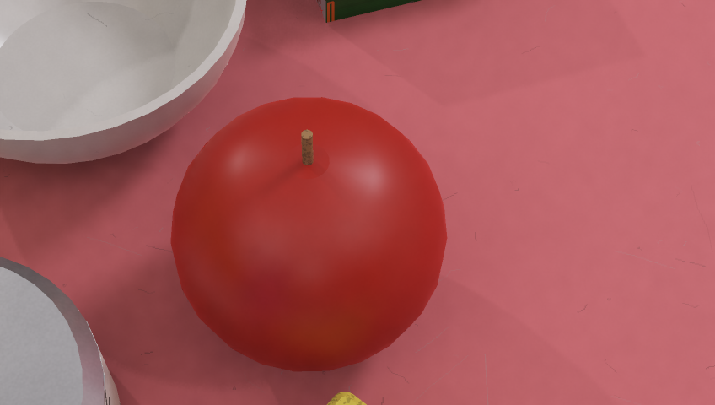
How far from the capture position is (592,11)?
34.5 cm

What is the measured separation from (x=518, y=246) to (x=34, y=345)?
0.136 metres

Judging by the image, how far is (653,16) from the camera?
0.345 meters

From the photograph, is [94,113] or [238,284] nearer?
[238,284]

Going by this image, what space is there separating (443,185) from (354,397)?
86mm

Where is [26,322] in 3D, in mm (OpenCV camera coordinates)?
(-78, 28, 239)

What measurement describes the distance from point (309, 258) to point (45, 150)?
0.287ft

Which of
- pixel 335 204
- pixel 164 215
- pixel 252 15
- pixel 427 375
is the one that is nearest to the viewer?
pixel 335 204

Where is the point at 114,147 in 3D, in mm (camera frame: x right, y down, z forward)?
(-66, -15, 276)

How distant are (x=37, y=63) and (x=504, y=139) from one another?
0.149 meters

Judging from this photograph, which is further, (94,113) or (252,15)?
(252,15)

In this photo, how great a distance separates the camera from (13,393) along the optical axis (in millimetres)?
229

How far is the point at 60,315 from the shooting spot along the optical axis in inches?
9.44

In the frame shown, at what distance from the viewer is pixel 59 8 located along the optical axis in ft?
1.096

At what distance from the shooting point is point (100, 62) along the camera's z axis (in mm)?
322

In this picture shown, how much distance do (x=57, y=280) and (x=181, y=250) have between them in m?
0.063

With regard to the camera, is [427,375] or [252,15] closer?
[427,375]

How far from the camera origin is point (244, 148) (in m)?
0.235

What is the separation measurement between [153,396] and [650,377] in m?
0.133

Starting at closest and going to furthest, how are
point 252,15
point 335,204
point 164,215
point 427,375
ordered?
point 335,204
point 427,375
point 164,215
point 252,15

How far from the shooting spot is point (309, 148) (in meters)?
0.225

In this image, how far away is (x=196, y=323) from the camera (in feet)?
0.913

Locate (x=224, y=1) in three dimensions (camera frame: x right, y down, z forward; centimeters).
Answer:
(-4.1, -6.2, 31.2)
